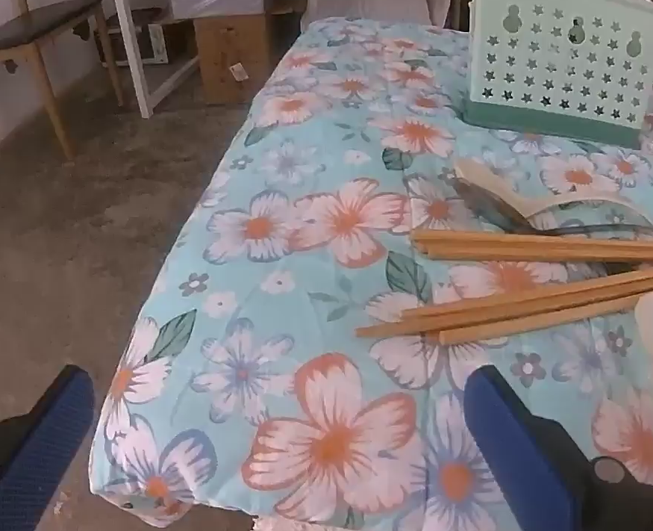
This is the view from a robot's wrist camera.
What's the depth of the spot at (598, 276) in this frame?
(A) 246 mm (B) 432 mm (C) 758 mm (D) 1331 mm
(A)
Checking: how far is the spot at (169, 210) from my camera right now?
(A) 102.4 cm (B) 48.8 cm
(A)
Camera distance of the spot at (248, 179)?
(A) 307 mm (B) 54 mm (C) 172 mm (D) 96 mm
(A)
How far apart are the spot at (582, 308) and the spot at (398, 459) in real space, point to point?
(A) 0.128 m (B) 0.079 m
(A)
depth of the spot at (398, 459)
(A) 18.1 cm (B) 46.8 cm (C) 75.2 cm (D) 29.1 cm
(A)
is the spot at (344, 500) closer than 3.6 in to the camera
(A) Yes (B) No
(B)
